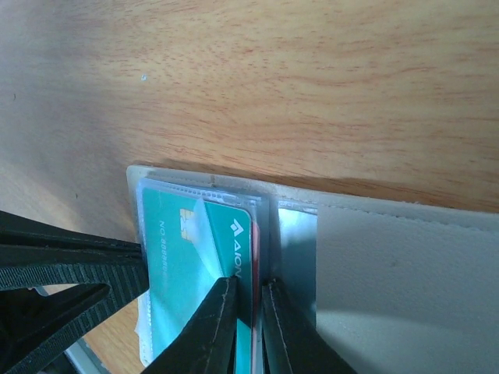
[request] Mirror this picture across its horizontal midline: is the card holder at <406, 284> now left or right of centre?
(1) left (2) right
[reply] 2
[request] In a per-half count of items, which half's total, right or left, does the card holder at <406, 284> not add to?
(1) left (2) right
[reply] 1
